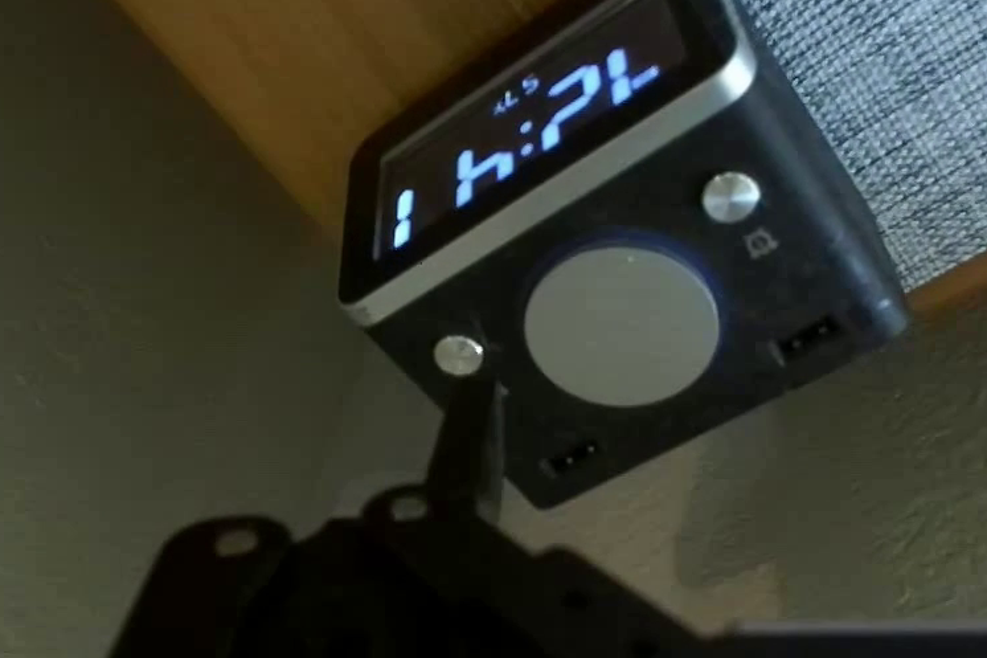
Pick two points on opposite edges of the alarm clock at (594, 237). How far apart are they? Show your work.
True size ≈ 10.3 cm
Endpoints: (479, 57), (715, 426)
Size in pixels = √((715 − 479)² + (426 − 57)²) = 438 px
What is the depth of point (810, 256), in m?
0.190
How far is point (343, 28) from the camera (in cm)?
23.6
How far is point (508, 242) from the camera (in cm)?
19.4
